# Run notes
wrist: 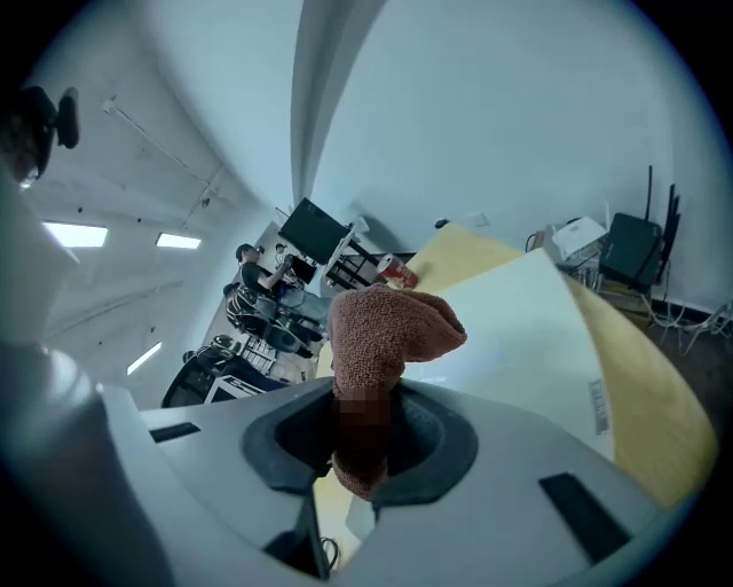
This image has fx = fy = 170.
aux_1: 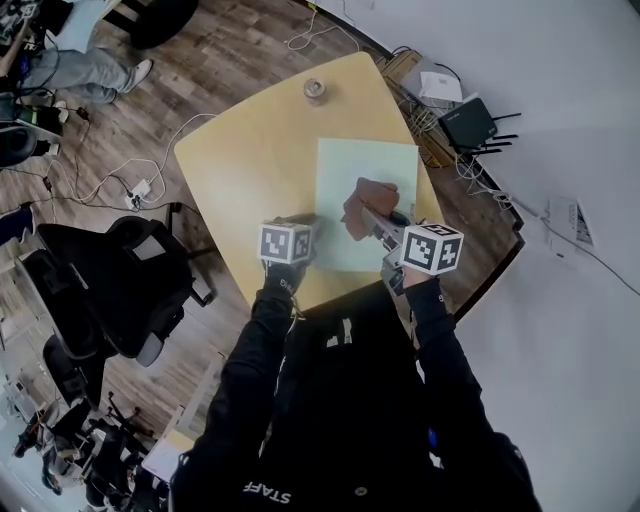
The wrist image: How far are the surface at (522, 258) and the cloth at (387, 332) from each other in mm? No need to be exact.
189

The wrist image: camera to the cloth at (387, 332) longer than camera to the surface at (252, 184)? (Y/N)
N

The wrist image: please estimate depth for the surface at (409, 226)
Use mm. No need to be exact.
1372

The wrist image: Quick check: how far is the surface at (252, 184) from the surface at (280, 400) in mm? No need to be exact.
3406

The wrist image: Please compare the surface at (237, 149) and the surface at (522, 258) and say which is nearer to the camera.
surface at (522, 258)

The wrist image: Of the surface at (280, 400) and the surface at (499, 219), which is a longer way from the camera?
surface at (499, 219)

